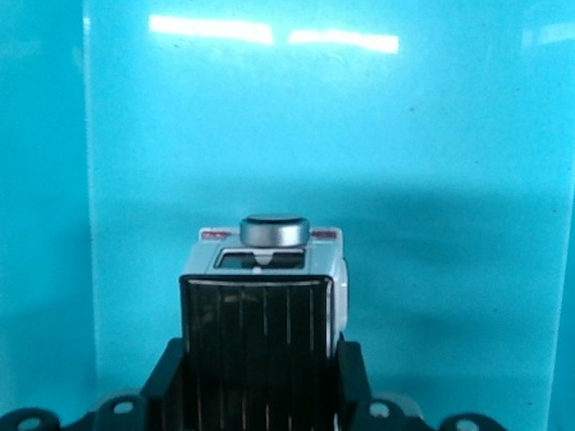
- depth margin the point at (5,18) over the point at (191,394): 0.028 metres.
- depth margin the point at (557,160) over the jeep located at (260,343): 0.070 metres.
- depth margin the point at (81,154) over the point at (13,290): 0.036 metres.
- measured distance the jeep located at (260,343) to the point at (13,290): 0.106 metres.
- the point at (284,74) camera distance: 0.216 metres.
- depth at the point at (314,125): 0.219 metres.
